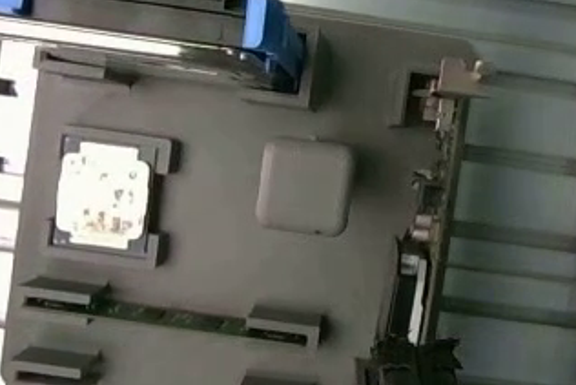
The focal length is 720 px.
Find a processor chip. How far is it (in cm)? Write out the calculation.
Position in the image: (104, 183)
Opposite edges: (98, 247), (108, 145)
Apparent size = √((108 - 98)² + (247 - 145)²) = 102 px
True size ≈ 5.0 cm
Distance = focal length × true size / apparent size = 720 × 5.0 / 102 = 35.3 cm
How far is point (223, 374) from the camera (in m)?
0.367
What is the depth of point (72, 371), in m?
0.343
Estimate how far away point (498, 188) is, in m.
0.374
